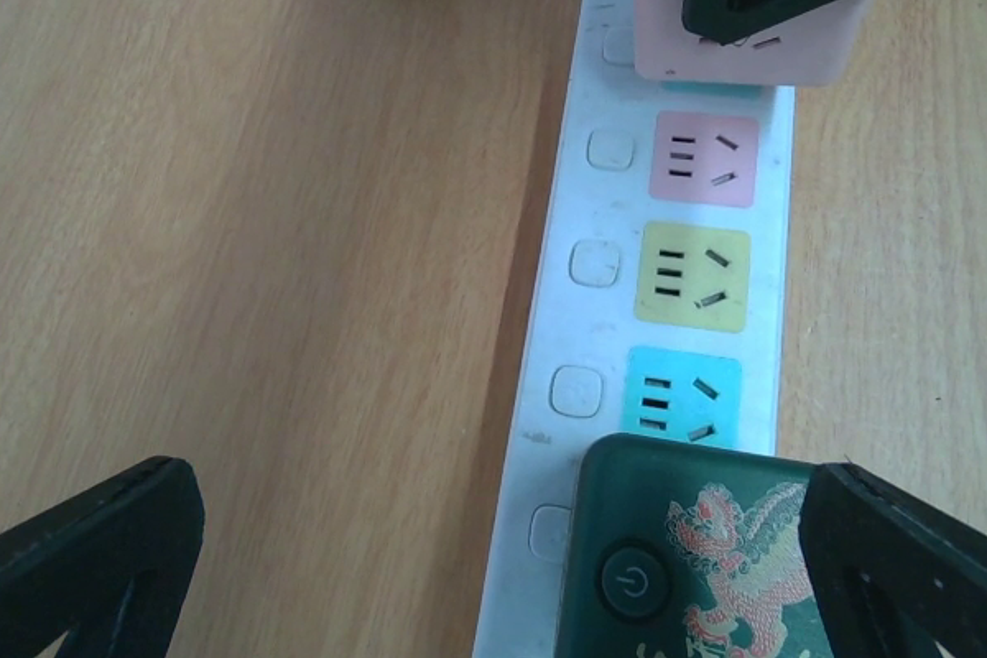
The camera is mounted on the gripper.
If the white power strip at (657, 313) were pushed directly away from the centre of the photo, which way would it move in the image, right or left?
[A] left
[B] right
[B] right
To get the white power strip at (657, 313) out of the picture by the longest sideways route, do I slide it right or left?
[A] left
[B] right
[A] left
